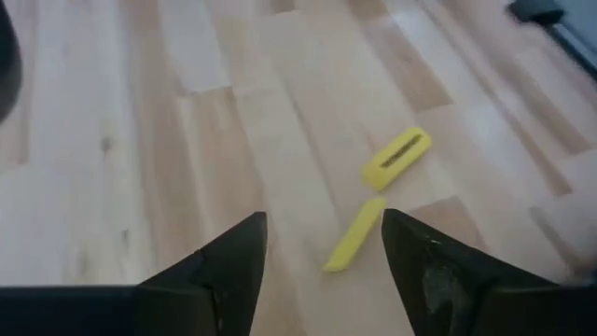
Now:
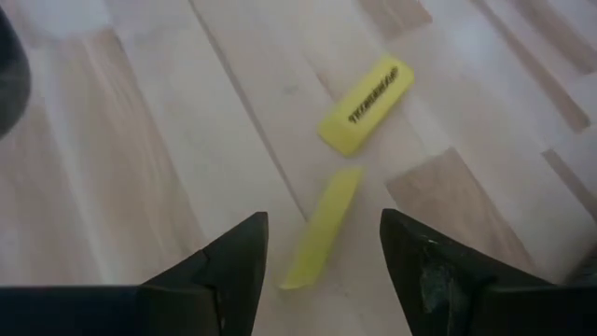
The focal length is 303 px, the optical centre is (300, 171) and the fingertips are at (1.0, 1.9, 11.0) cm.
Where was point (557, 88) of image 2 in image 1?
[547, 162]
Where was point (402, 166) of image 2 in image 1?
[416, 203]
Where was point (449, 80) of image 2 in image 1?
[460, 147]
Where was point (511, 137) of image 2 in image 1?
[504, 194]
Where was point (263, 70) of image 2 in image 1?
[327, 128]
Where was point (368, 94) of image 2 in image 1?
[397, 150]
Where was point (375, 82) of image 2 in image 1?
[402, 143]
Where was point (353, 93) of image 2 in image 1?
[386, 149]
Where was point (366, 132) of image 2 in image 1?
[392, 176]
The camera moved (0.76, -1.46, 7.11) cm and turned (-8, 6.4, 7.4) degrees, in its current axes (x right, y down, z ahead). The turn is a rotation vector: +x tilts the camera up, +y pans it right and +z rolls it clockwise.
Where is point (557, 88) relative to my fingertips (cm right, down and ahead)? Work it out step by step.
Match in image 1: (547, 162)
Lens distortion: small
With the camera's turn undone = (547, 162) rotated by (8, -6.4, -7.4) degrees = (494, 94)
Parallax in x = 494 - 557 = -63 px
Pixels from centre = 494 - 300 = 194 px
Depth = (focal length * move right - pixels from centre * move ahead) / parallax = (303 * 0.76 - 194 * 7.11) / (-63) = (230.28 - 1379.34) / (-63) = -1149.06 / (-63) = 18.2 cm
Right of the camera: about 15.6 cm
Down from the camera: about -5.1 cm
Offset = (right, down, depth) - fingertips = (15.6, -5.1, 18.2) - (1.0, 1.9, 11.0) = (14.6, -7.0, 7.2) cm
Between the fingers? no
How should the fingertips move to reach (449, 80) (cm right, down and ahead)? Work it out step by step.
Match in image 1: (460, 147)
Lens distortion: small
With the camera's turn undone = (460, 147) rotated by (8, -6.4, -7.4) degrees = (415, 88)
Parallax in x = 415 - 449 = -34 px
Pixels from centre = 415 - 300 = 115 px
Depth = (focal length * move right - pixels from centre * move ahead) / parallax = (303 * 0.76 - 115 * 7.11) / (-34) = (230.28 - 817.65) / (-34) = -587.37 / (-34) = 17.3 cm
Right of the camera = (x - centre x) * depth / focal length = (449 - 300) * 17.3 / 303 = 8.5 cm
Down from the camera = (y - centre y) * depth / focal length = (80 - 171) * 17.3 / 303 = -5.2 cm
Offset = (right, down, depth) - fingertips = (8.5, -5.2, 17.3) - (1.0, 1.9, 11.0) = (7.5, -7.1, 6.3) cm
Between the fingers? no
